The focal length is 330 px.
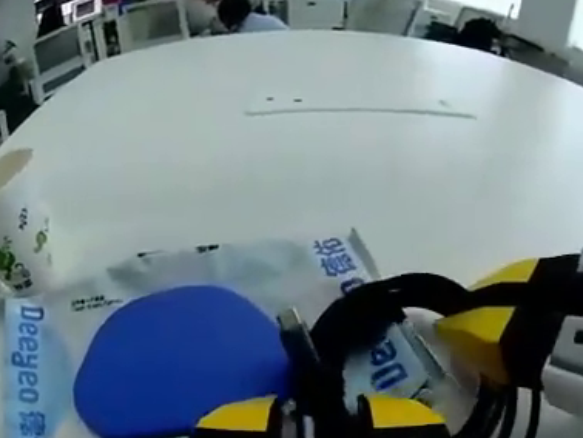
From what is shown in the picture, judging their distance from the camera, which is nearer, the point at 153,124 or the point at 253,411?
the point at 253,411

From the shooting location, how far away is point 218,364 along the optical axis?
0.427 ft

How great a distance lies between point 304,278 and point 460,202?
0.15 m

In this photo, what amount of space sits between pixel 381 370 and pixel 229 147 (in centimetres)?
23.2

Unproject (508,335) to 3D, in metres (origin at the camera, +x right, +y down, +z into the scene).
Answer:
(0.079, 0.040, 0.094)

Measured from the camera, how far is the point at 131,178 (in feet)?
0.86

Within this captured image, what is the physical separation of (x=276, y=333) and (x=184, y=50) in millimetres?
733

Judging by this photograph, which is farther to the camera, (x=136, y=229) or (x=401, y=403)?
(x=136, y=229)

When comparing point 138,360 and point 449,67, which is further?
point 449,67

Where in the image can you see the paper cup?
(0, 212)

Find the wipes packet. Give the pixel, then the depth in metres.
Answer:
[47, 373], 0.122 metres

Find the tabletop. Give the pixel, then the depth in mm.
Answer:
[293,173], 258 mm

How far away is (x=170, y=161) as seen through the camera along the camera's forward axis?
279 mm

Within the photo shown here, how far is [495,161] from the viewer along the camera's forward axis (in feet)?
0.94

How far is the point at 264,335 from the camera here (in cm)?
14.1

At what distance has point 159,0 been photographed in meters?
1.69

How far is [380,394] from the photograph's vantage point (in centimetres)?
12.0

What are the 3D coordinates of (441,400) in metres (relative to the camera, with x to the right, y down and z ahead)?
(0.065, 0.076, 0.114)

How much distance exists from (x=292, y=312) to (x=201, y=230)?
115mm

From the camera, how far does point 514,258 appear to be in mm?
189
